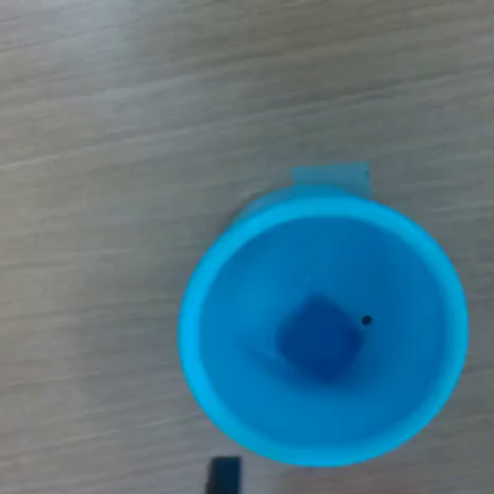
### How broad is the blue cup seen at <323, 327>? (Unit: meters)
0.099m.

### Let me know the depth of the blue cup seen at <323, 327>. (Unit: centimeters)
29.8cm.

